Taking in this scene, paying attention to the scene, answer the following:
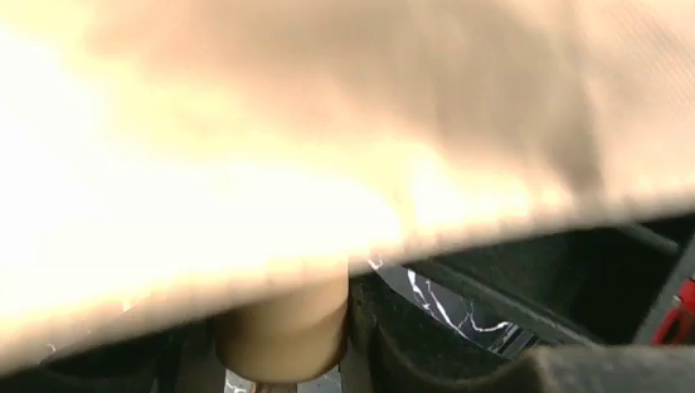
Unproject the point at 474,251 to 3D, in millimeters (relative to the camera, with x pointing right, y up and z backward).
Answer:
(25, -11, -113)

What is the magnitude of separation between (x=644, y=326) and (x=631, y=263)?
1.1cm

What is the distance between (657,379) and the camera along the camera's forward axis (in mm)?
38

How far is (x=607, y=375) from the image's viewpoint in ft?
0.137

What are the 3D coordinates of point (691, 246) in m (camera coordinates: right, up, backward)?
(0.059, -0.008, -0.099)

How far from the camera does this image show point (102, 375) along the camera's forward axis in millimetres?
65

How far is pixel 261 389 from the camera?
4.69 inches

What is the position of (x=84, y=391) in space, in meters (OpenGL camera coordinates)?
(-0.029, -0.022, -0.058)

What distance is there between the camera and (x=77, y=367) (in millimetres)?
65

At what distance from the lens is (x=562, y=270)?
0.364 ft

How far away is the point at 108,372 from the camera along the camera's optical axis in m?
0.068

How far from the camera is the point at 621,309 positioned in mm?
103

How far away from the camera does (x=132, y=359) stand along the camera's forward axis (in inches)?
3.02

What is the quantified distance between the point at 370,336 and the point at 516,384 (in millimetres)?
55

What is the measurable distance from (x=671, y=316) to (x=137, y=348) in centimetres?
9.3
